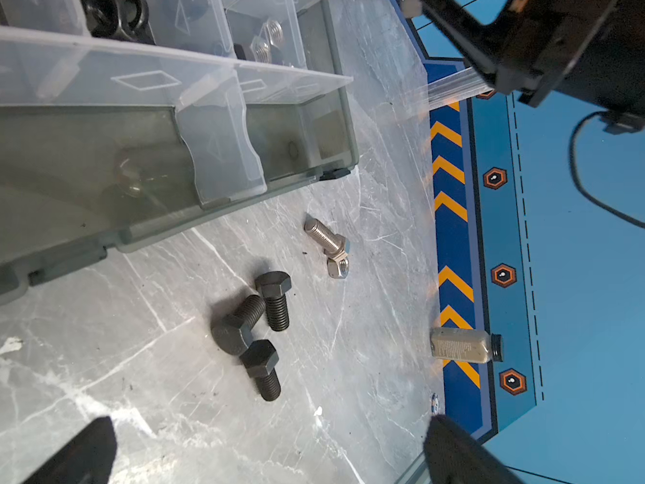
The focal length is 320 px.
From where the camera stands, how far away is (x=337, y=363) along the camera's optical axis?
338 millimetres

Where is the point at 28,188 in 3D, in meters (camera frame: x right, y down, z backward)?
(-0.126, -0.021, -0.122)

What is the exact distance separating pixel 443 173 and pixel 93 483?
84.5 cm

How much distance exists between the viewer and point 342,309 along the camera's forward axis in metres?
0.357

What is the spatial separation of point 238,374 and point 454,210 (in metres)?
0.695

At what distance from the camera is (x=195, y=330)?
0.191 meters

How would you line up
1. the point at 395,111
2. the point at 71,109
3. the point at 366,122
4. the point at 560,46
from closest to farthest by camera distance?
the point at 71,109, the point at 560,46, the point at 366,122, the point at 395,111

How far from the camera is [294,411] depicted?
27.1 centimetres

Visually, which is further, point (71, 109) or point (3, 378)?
point (71, 109)

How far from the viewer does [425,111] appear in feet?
2.454

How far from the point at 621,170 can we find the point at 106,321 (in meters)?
0.842

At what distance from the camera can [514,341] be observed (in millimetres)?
711

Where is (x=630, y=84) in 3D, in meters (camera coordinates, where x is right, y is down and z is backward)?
(0.143, -0.069, -0.182)

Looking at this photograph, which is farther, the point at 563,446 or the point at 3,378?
the point at 563,446

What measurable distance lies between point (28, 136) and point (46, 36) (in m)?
0.060

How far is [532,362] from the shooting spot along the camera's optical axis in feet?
2.281

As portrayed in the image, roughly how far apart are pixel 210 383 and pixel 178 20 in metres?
0.200

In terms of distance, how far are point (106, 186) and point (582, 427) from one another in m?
0.822

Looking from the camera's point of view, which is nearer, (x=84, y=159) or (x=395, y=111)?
(x=84, y=159)

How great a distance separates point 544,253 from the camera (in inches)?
28.11

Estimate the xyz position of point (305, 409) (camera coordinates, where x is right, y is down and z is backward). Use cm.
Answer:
(-1.7, 13.8, -28.4)

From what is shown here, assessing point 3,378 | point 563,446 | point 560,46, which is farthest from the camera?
point 563,446

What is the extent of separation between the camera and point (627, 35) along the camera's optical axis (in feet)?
0.569
